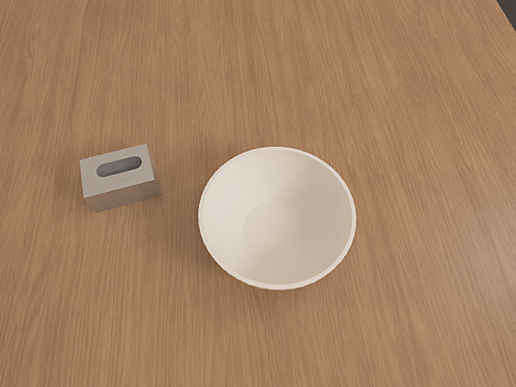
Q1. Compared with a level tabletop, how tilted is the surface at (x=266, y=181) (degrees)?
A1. 41°

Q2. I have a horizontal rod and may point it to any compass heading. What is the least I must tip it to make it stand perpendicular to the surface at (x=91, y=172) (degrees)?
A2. 90°

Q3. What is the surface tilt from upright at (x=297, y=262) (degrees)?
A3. 54°

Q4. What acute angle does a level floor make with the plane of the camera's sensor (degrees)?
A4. 29°

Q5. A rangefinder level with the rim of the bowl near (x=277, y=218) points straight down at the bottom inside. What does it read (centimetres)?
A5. 4.1 cm

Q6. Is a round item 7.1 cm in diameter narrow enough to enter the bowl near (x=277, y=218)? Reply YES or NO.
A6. YES

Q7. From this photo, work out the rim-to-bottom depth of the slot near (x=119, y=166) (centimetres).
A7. 1.6 cm

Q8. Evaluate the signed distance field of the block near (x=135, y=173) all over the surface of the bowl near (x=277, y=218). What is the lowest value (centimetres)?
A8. 5.3 cm

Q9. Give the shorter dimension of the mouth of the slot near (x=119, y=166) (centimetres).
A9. 1.5 cm

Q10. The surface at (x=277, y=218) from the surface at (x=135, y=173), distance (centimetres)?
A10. 14.1 cm

